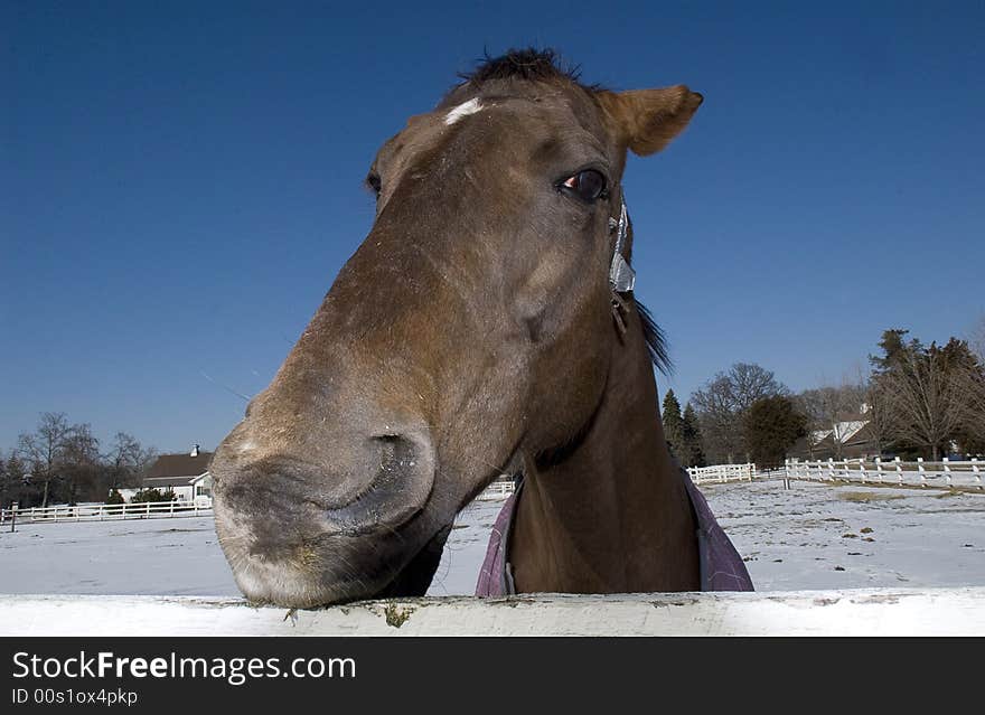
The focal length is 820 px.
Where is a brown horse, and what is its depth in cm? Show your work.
Location: (476, 364)
Edge pixels: (364, 596), (601, 91)
Apparent span = √((601 − 364)² + (596 − 91)²) = 558 px
Real span ≈ 65.3 cm
Distance from the camera = focal length × real span / apparent span = 820 × 65.3 / 558 = 96.0 cm
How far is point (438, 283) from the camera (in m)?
0.89
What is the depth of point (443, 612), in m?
0.78
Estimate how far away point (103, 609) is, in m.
0.85
